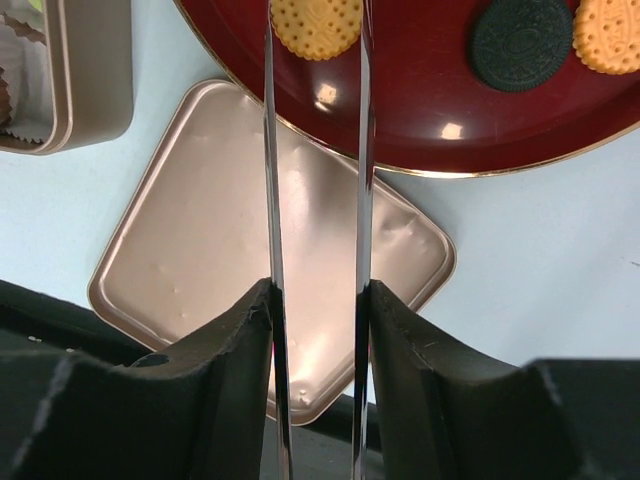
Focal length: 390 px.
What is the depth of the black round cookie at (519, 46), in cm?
17.6
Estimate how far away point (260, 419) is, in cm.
8.4
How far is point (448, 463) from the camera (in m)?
0.05
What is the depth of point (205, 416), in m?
0.05
